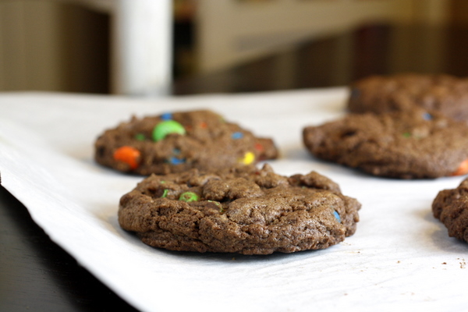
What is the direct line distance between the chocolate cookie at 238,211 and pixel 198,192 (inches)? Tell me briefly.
Straight line: 1.0 inches.

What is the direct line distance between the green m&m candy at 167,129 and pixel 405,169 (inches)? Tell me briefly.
Straight line: 3.8 inches.

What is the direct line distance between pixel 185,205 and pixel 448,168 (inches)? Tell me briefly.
Straight line: 4.8 inches.

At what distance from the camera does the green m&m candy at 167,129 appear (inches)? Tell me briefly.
14.0 inches.

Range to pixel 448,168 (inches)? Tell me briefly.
Roughly 13.1 inches.

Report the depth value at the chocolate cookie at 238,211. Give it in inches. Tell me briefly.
Maybe 10.0 inches.

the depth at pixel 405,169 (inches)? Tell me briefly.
Estimated at 13.1 inches.

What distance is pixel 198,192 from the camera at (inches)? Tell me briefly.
10.9 inches, roughly.

